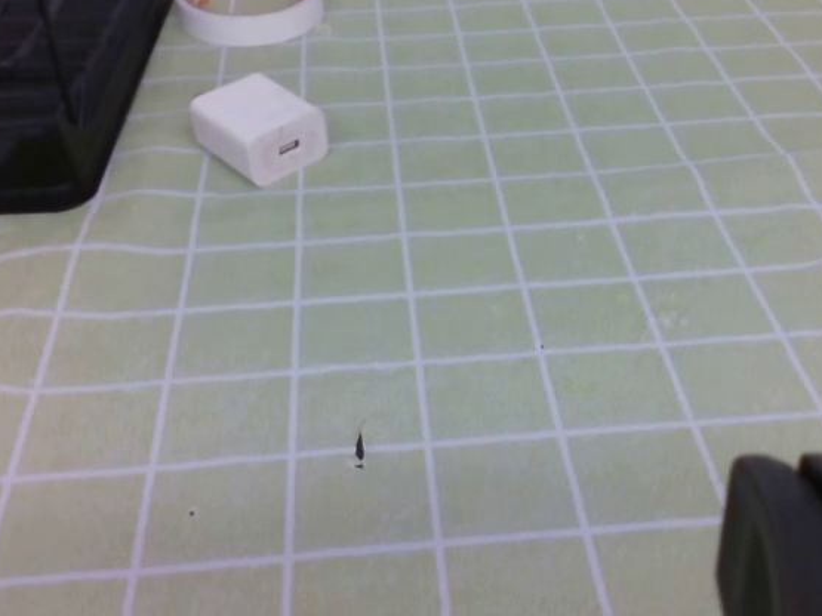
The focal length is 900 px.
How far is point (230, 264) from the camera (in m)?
0.392
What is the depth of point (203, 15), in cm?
54.6
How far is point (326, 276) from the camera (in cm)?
38.5
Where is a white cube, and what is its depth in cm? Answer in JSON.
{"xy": [256, 126], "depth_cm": 42.6}
